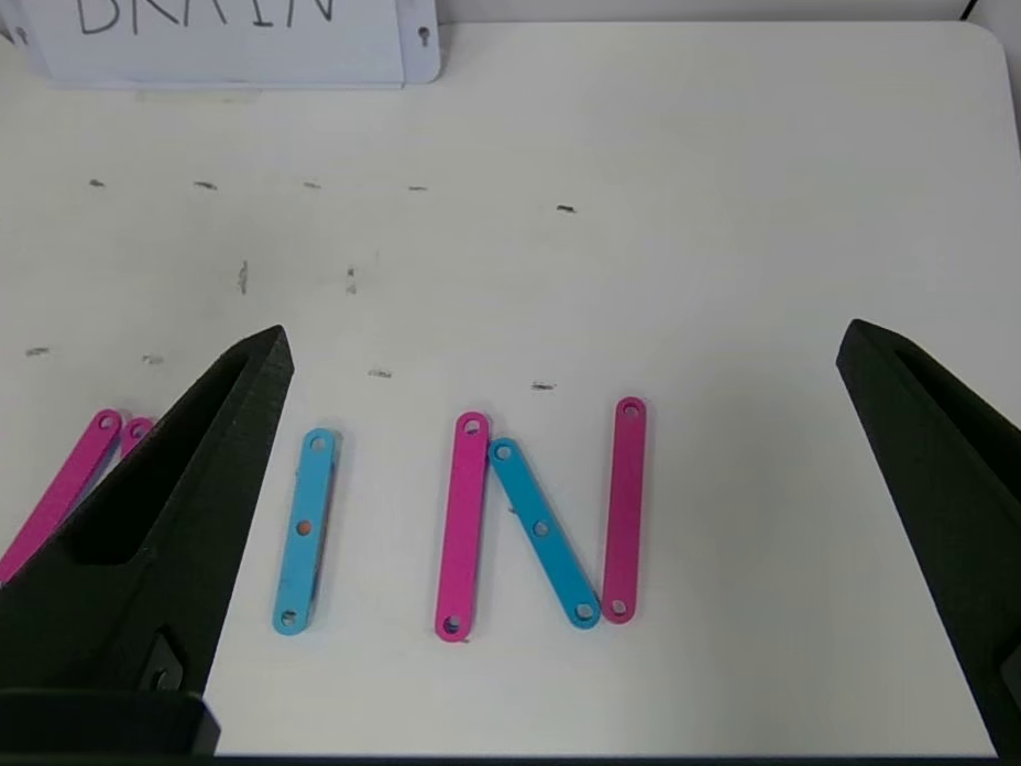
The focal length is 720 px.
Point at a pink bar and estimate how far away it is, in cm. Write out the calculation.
Position in the image: (472, 426)
Edges: (452, 641), (472, 412)
Apparent span = sqrt((472 - 452)^2 + (641 - 412)^2) = 230 px
Physical span: about 13.0 cm
Distance from the camera = focal length * physical span / apparent span = 720 * 13.0 / 230 = 40.7 cm
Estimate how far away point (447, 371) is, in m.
0.45
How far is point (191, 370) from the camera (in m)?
0.47
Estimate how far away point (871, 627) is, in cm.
37.4
